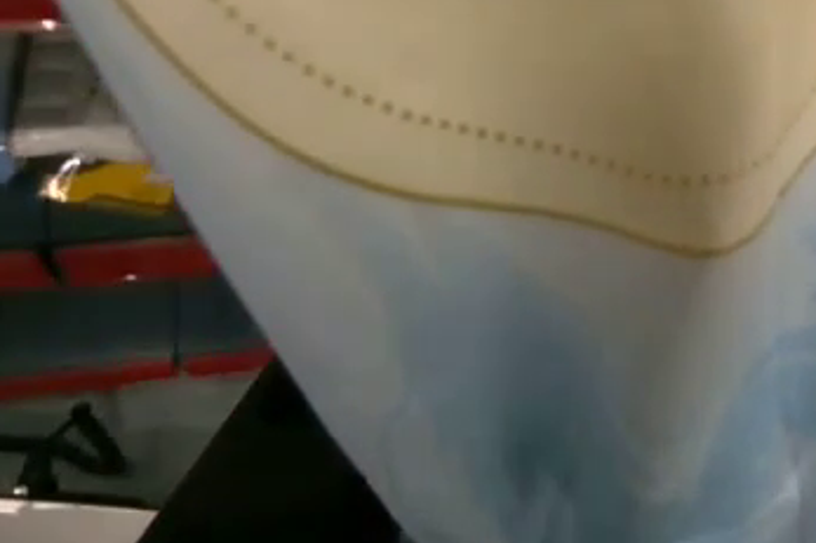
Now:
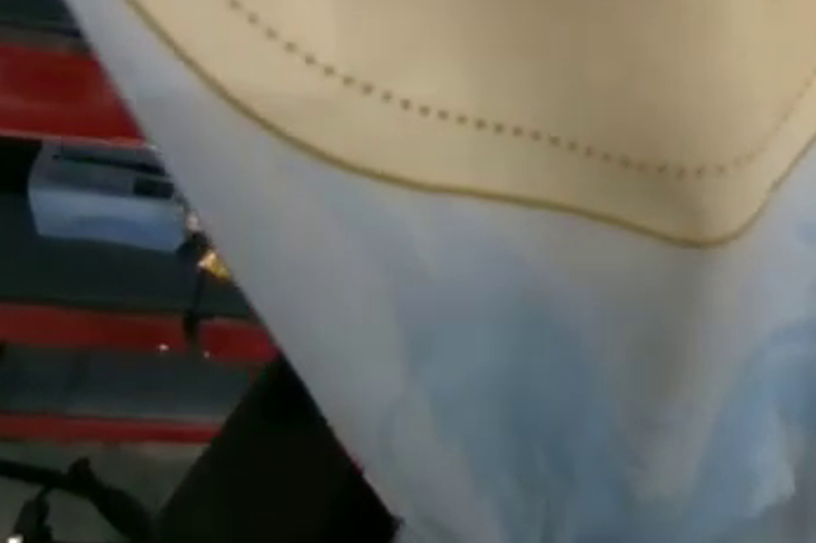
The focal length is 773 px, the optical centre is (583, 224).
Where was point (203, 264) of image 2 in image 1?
[45, 192]
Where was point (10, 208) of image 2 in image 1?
out of view
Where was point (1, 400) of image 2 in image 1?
out of view
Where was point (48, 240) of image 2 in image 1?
out of view
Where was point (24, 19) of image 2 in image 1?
out of view
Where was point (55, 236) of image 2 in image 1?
out of view
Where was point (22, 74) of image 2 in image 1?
out of view
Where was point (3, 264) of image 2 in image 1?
out of view
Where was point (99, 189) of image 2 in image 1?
out of view
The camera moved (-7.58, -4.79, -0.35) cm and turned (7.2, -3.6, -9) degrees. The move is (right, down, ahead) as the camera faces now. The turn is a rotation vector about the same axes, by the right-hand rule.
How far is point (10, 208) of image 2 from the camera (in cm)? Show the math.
Match in image 1: out of view, so can't triangulate
Estimated depth ≈ 66.3 cm
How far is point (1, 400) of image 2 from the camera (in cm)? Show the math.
Match in image 1: out of view, so can't triangulate
Estimated depth ≈ 96.6 cm
